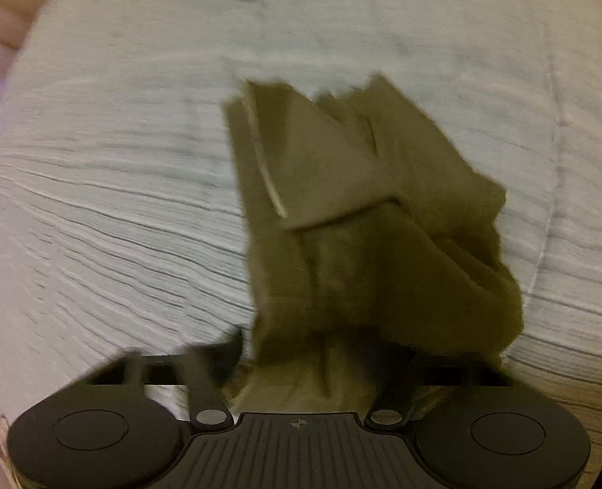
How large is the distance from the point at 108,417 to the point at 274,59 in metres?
0.292

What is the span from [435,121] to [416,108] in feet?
0.059

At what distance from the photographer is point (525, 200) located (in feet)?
0.573

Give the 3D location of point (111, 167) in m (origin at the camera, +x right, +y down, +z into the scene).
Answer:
(-0.214, -0.093, 0.286)

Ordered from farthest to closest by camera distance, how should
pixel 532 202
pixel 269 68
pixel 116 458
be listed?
pixel 269 68, pixel 532 202, pixel 116 458

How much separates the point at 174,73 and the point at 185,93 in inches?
1.69

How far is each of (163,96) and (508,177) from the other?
0.336 metres

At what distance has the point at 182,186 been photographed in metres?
0.257

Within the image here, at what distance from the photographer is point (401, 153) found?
17.9 centimetres

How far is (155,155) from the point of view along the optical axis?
0.269 metres

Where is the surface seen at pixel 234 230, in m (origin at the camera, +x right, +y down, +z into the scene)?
(-0.054, -0.011, 0.239)

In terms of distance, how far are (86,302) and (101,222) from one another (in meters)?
0.097

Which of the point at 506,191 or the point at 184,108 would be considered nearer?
the point at 506,191

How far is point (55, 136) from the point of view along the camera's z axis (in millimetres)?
330

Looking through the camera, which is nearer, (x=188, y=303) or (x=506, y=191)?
(x=506, y=191)

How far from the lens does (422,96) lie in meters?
0.204

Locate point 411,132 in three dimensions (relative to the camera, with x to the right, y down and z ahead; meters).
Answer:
(0.078, -0.080, 0.191)

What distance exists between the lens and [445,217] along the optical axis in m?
0.162

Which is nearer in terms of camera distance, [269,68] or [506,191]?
[506,191]

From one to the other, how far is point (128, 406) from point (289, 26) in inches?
12.75

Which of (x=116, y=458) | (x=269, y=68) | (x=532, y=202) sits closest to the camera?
(x=116, y=458)

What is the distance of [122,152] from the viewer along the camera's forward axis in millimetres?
283

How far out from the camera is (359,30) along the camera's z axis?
224 millimetres
